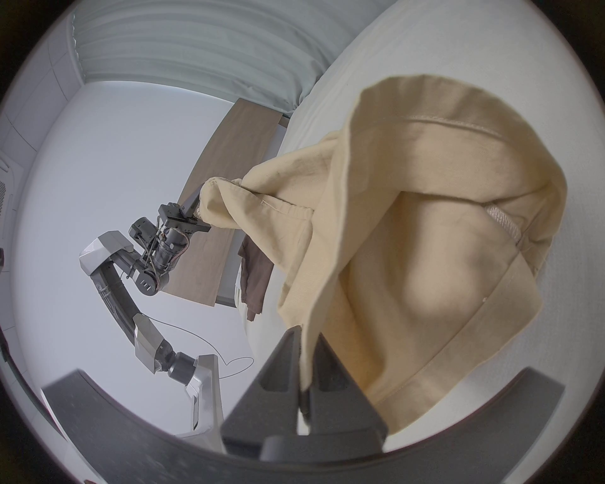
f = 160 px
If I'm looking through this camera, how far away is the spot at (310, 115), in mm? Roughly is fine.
566 millimeters.
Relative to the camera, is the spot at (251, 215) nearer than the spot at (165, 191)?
Yes.
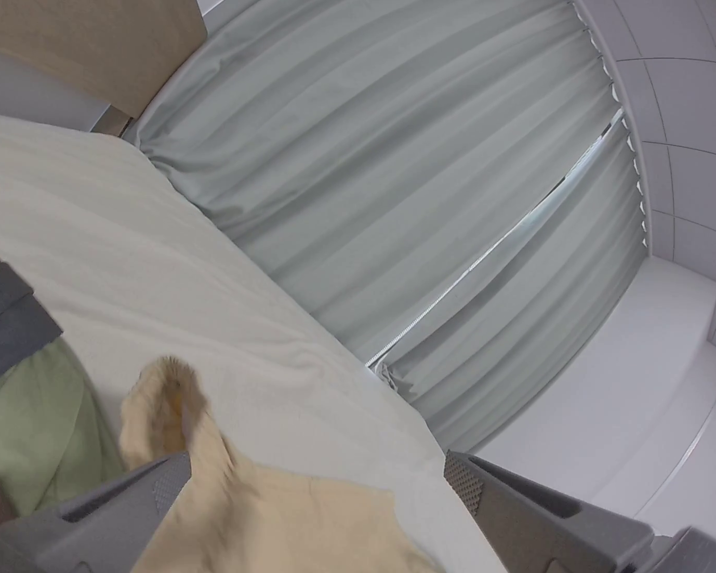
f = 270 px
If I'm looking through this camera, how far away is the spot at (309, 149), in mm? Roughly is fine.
909 millimeters.
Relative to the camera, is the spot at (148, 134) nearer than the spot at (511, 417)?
Yes.
